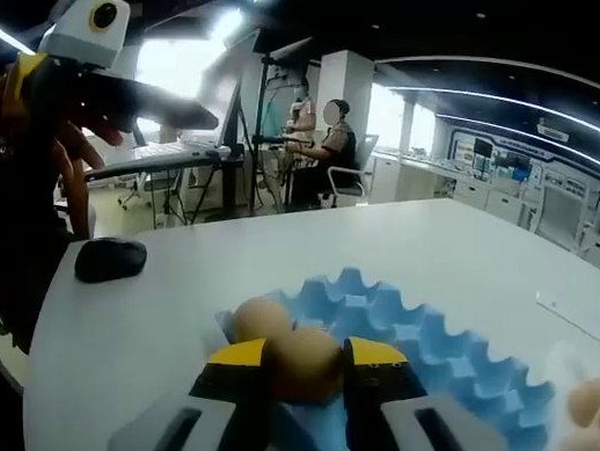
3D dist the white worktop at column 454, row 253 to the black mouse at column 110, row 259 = 20 inches
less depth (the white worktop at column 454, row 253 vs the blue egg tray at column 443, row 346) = the blue egg tray
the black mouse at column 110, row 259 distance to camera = 8 inches
